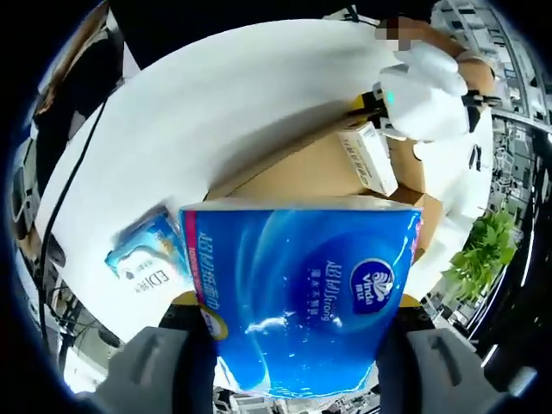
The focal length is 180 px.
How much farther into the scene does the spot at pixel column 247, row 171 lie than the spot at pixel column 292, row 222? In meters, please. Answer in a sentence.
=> Depth-wise, the spot at pixel column 247, row 171 exceeds the spot at pixel column 292, row 222 by 0.172 m.
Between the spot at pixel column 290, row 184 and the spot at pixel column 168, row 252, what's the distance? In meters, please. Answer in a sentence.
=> As the crow flies, the spot at pixel column 290, row 184 to the spot at pixel column 168, row 252 is 0.191 m.
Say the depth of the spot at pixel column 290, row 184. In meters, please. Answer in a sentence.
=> The camera is separated from the spot at pixel column 290, row 184 by 0.260 m.
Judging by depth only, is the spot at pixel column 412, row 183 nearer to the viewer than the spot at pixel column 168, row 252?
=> no
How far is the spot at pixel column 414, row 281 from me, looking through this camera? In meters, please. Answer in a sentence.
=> The spot at pixel column 414, row 281 lies at roughly 0.560 m from the camera.
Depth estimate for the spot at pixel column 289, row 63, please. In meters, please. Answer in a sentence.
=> The distance from the camera to the spot at pixel column 289, row 63 comes out to 0.196 m.
